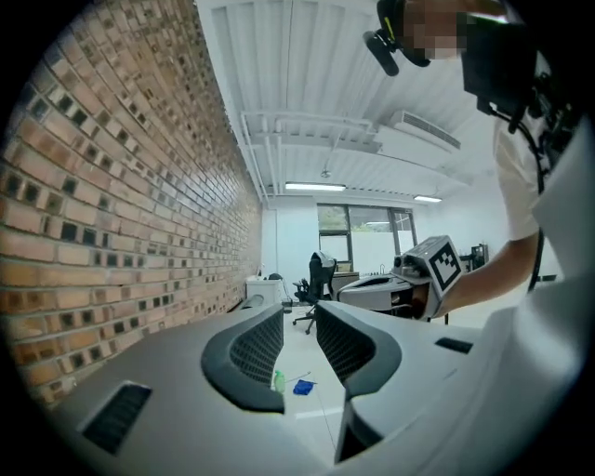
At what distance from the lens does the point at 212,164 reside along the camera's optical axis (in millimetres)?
969

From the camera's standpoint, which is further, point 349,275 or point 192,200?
point 349,275

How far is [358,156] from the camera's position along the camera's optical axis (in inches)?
91.96

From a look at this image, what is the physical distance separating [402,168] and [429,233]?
2975mm

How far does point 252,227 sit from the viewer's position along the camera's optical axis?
7.998 ft

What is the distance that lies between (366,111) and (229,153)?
1824mm

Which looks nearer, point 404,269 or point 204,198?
point 404,269

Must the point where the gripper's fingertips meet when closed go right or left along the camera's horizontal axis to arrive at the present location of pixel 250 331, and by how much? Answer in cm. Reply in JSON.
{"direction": "left", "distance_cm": 3.7}

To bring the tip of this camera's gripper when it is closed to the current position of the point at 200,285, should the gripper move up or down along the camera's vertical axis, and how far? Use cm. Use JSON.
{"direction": "down", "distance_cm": 31.1}

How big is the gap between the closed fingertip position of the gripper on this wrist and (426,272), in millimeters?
171

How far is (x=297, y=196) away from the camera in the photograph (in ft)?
11.96

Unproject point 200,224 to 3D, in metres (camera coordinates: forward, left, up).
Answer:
(0.866, 0.699, 0.067)

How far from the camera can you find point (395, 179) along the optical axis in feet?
9.96

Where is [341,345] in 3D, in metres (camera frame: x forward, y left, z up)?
(0.068, -0.025, -0.066)

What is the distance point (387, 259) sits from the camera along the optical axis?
12.337 feet

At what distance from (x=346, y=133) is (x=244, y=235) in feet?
7.25

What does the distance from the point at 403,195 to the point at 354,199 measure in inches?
67.75

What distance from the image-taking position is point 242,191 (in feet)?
5.95

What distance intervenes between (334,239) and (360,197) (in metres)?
1.43

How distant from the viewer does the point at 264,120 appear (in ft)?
4.47

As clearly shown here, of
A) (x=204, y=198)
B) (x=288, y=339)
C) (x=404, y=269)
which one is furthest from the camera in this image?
(x=288, y=339)

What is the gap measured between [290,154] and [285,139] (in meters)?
0.46

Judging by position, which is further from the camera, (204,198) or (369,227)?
(369,227)

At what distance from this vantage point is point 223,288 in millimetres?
1202

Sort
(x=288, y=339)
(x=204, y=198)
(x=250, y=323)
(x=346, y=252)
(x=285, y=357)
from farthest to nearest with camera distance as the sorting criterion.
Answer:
(x=346, y=252)
(x=288, y=339)
(x=285, y=357)
(x=204, y=198)
(x=250, y=323)

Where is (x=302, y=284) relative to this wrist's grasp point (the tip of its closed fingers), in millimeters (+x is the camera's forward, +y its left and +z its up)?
(2001, -38, -744)

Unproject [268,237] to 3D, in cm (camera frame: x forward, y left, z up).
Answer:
(331.6, 75.5, -8.5)
